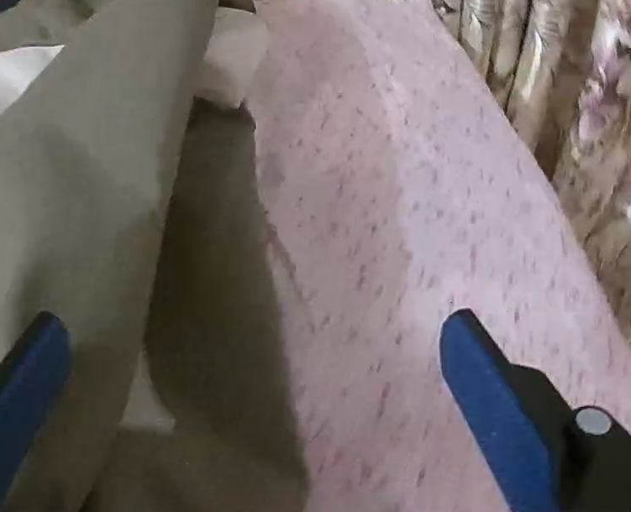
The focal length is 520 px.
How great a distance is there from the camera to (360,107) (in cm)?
34.8

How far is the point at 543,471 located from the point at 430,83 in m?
0.347

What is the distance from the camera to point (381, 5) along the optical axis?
1.574 feet

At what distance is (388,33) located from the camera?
43.3cm

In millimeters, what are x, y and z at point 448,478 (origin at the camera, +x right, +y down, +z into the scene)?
(51, 85, 178)

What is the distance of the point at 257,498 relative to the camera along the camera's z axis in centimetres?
16.6

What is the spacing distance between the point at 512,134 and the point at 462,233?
0.366 feet

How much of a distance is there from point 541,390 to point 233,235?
187mm

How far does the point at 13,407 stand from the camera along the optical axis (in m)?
0.080

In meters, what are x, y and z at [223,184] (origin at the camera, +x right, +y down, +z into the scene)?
(-0.049, -0.038, 0.274)

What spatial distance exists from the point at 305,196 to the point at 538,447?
0.220 m

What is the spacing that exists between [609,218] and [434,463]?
2.097 feet

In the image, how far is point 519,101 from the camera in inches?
21.77

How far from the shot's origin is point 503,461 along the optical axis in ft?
0.280

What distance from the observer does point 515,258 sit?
0.833 ft

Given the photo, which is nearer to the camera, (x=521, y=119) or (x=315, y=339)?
(x=315, y=339)

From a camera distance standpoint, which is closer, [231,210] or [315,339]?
[315,339]

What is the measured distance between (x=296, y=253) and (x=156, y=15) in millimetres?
152

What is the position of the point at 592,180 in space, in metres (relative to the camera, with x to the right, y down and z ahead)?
(0.337, -0.077, 0.558)

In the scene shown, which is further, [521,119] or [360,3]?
[521,119]

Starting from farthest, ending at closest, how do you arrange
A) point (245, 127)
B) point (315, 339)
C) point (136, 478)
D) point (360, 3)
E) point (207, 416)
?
point (360, 3) > point (245, 127) > point (315, 339) > point (207, 416) > point (136, 478)

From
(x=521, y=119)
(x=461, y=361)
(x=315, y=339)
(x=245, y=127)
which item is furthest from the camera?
(x=521, y=119)

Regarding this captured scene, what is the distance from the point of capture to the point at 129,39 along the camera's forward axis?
0.239m
